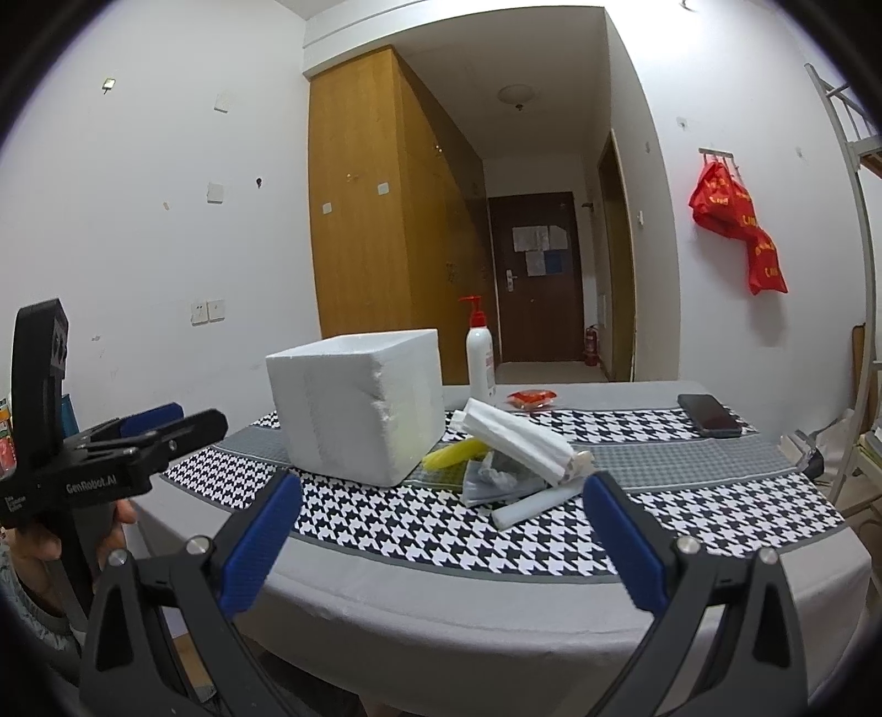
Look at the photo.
How should the white foam box at (359, 405) be displaced, using the camera's left/right, up/down and forward/back directions, so that it sits where the houndstooth cloth at (441, 538) is? (in inches)
=> 3.5 in right, 4.6 in down and 2.7 in back
The white foam box at (359, 405) wider than 6 in? Write 1 for yes and 0 for no.
=> 1
